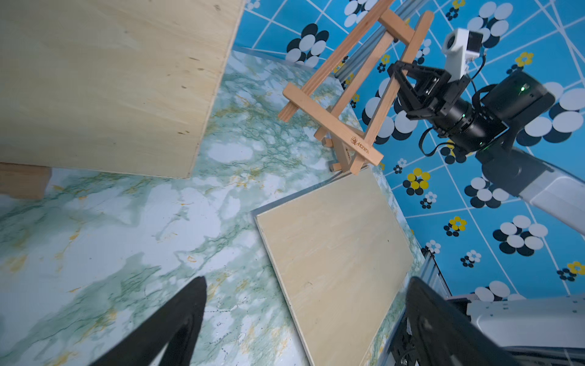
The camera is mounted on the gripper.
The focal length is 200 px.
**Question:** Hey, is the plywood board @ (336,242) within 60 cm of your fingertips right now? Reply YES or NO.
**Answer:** YES

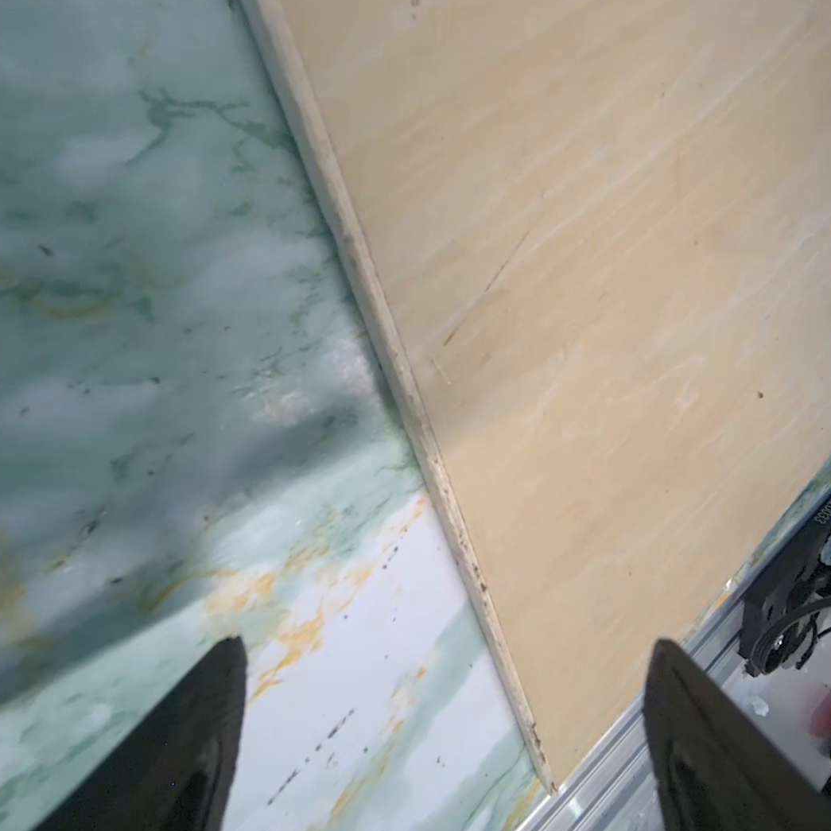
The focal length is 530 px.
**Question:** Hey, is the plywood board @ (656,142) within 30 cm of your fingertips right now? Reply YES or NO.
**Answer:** YES

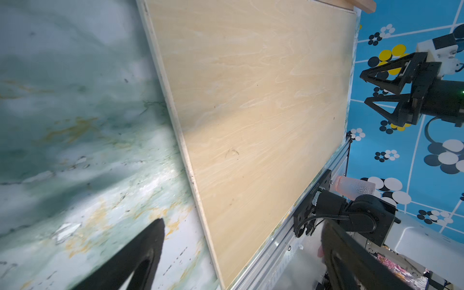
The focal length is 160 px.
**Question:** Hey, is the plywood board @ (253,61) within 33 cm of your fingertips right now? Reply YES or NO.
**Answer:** YES

